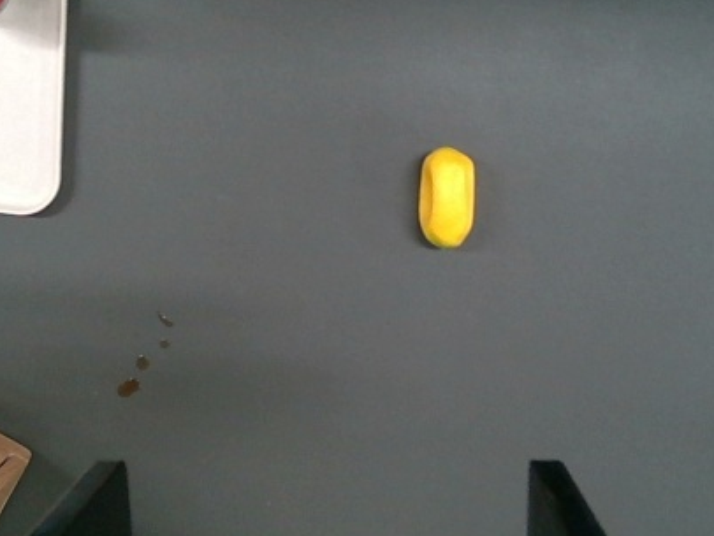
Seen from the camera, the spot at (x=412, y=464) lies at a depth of sixty-four centimetres.
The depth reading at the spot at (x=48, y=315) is sixty-one centimetres.
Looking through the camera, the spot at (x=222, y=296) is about sixty centimetres away.
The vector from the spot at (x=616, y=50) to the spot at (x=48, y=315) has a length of fifty-five centimetres.
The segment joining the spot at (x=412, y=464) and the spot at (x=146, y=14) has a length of forty-six centimetres.
